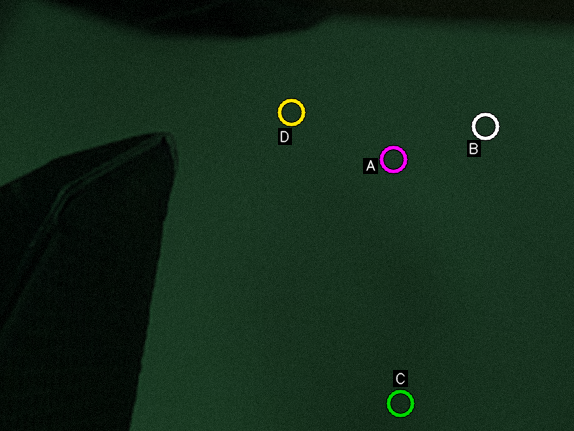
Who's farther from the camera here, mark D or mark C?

My answer is mark D.

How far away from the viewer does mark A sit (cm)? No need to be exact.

The depth is 19 cm.

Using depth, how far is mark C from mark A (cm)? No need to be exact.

~5 cm

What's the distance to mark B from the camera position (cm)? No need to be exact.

About 19 cm from the camera.

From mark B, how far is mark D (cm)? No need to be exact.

That's roughly 4 cm.

